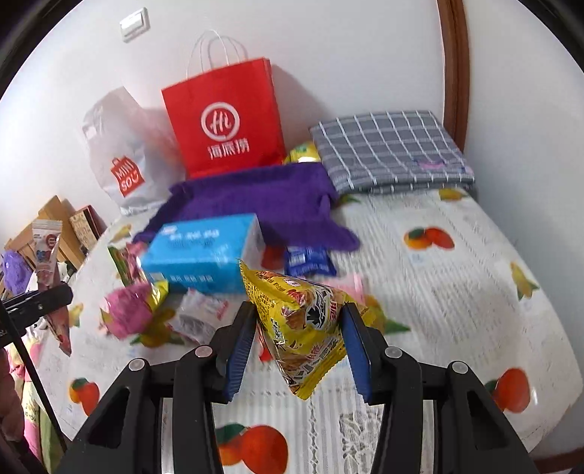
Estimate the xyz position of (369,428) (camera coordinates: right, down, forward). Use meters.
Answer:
(0.064, 0.159, 0.135)

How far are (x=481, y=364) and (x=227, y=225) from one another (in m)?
0.336

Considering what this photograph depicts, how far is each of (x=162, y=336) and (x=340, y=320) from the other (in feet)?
0.778

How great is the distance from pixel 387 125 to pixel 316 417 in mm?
570

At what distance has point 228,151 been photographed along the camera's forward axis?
47.1cm

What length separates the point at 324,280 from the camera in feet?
0.898

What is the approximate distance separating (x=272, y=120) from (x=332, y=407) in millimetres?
480

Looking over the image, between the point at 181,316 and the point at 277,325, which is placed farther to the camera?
the point at 181,316

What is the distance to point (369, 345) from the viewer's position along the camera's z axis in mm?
74

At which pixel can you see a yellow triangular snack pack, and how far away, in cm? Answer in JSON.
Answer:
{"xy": [301, 320], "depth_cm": 9.0}

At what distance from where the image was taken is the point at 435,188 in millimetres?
396

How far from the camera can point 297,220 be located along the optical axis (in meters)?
0.312

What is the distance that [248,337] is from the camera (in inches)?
3.54

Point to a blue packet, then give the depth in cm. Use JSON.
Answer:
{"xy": [309, 262], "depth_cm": 27.4}

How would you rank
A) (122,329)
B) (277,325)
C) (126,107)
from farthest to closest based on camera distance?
(126,107)
(122,329)
(277,325)

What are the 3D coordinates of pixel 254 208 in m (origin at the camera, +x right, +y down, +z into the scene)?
(-0.068, -0.052, 0.417)

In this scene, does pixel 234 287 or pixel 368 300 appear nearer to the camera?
pixel 368 300

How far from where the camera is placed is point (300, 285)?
0.103m

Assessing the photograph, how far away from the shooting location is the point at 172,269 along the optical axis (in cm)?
26.1
